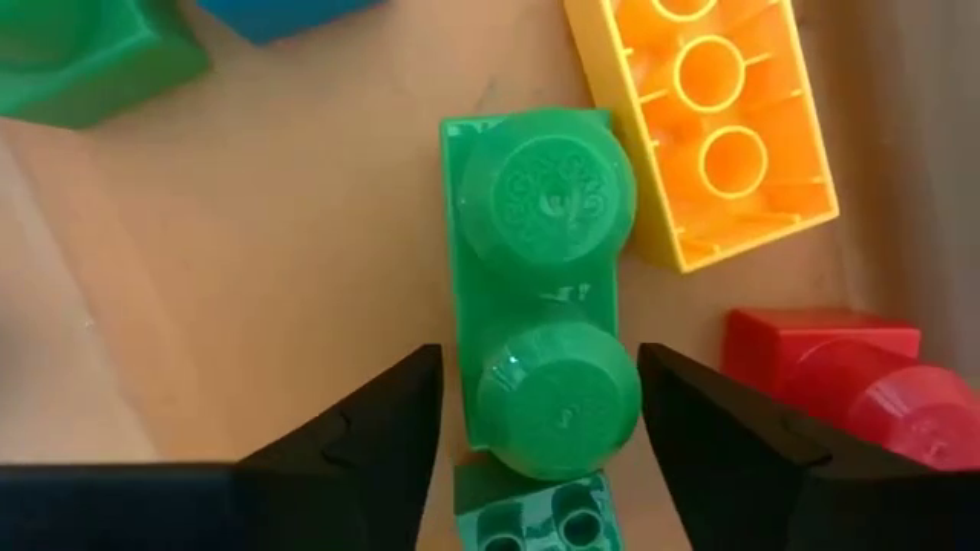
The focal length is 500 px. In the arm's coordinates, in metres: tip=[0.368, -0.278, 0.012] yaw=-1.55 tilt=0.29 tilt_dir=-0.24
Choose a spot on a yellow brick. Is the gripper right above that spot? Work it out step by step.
Yellow brick: at (705, 130)
Where the gripper would land: (539, 361)
Error right in the image: about 0.029 m
Error up in the image: about 0.047 m
Image right, in the arm's axes = (cos(yaw), sin(yaw)) = (cos(-1.55), sin(-1.55)) = (0.021, -1.000)
Image up, in the arm's axes = (-sin(yaw), cos(yaw)) = (1.000, 0.021)
Move = error right * image right + error up * image up = 0.029 * (0.021, -1.000) + 0.047 * (1.000, 0.021) = (0.048, -0.028) m
New position = tip + move = (0.368, -0.278) + (0.048, -0.028) = (0.416, -0.306) m
Length of the move = sqrt(0.048^2 + (-0.028)^2) = 0.056 m
Lined up (within 0.02 m)? 0.056 >= 0.02, so no
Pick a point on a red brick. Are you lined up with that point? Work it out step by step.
Red brick: at (835, 375)
Where the gripper would land: (539, 361)
Error right in the image: about 0.053 m
Error up in the image: about 0.001 m
Image right, in the arm's axes = (cos(yaw), sin(yaw)) = (cos(-1.55), sin(-1.55)) = (0.021, -1.000)
Image up, in the arm's axes = (-sin(yaw), cos(yaw)) = (1.000, 0.021)
Move = error right * image right + error up * image up = 0.053 * (0.021, -1.000) + 0.001 * (1.000, 0.021) = (0.002, -0.053) m
New position = tip + move = (0.368, -0.278) + (0.002, -0.053) = (0.370, -0.331) m
Length of the move = sqrt(0.002^2 + (-0.053)^2) = 0.053 m
Lined up (within 0.02 m)? 0.053 >= 0.02, so no
